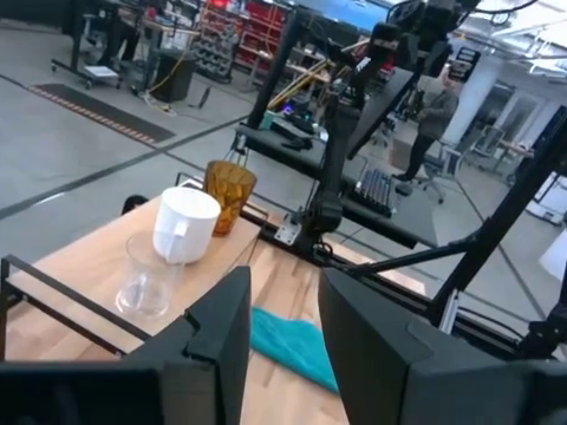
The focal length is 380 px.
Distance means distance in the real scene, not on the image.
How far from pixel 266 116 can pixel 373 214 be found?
53.0 cm

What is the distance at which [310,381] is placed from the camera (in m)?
0.671

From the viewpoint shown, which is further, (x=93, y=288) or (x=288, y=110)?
(x=288, y=110)

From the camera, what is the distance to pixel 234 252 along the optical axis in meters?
0.658

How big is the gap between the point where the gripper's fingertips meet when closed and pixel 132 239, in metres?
0.462

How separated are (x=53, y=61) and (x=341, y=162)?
432.4 cm

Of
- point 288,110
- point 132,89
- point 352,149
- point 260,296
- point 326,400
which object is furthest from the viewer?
point 132,89

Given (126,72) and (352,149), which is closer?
(352,149)

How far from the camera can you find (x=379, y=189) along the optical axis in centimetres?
147.9

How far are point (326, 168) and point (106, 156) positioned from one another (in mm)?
2430

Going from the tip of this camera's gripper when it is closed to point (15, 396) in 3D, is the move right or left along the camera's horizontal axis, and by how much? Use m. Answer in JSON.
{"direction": "left", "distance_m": 0.026}

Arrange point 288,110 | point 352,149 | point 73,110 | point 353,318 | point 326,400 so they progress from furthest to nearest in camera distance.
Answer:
point 73,110, point 288,110, point 352,149, point 326,400, point 353,318

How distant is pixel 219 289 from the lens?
8.7 centimetres

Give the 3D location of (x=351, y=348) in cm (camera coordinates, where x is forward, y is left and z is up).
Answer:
(8.1, -1.4, -2.9)

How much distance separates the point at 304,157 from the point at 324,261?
0.434 m

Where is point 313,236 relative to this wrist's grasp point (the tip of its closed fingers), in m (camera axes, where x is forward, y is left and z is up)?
(0.909, -0.076, -0.044)

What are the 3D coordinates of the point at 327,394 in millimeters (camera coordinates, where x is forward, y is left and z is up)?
(662, -75, -315)

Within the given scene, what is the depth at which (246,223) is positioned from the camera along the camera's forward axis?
0.761 m

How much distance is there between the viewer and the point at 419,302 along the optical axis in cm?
102.5

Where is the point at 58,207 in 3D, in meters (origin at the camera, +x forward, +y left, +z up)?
(2.153, 1.336, 0.032)

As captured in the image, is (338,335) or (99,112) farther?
(99,112)

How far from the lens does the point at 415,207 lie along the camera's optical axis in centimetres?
153.9

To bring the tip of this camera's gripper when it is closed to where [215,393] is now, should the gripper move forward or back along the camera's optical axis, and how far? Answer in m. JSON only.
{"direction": "back", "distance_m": 0.054}

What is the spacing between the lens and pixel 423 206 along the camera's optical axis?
158.9 cm

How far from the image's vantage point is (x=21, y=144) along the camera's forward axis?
254.8cm

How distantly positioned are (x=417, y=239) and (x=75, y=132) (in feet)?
9.230

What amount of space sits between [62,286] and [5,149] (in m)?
2.640
